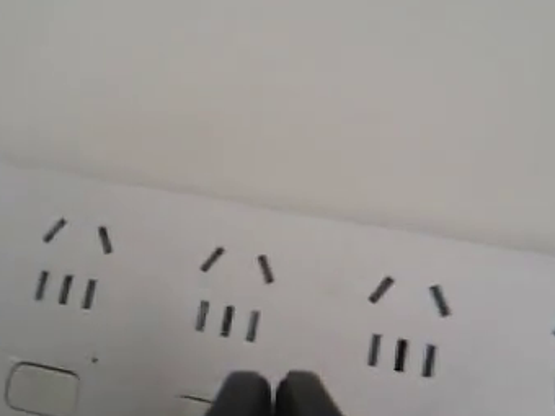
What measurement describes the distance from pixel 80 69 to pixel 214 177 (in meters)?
0.059

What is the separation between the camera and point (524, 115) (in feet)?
0.779

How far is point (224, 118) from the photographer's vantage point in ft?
0.818

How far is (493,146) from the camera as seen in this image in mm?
236

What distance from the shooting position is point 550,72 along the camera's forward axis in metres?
0.240

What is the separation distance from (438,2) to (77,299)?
0.459 feet

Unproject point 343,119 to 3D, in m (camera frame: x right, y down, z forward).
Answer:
(0.020, -0.026, 0.244)

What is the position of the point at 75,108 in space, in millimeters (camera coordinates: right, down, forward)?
(-64, -32, 256)

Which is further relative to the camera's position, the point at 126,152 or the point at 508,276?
the point at 126,152

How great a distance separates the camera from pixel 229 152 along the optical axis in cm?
24.6

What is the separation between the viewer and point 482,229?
0.748 ft

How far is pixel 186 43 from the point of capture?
259 millimetres

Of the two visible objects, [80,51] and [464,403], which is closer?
[464,403]

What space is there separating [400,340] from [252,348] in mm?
36

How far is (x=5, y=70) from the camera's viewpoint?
26.4 cm

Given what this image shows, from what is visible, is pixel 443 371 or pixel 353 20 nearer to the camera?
pixel 443 371

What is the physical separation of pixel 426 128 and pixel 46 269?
0.116m

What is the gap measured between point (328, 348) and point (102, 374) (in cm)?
5.8

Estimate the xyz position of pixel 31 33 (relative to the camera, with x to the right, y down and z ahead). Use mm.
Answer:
(-81, -57, 267)

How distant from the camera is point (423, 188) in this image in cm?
23.4
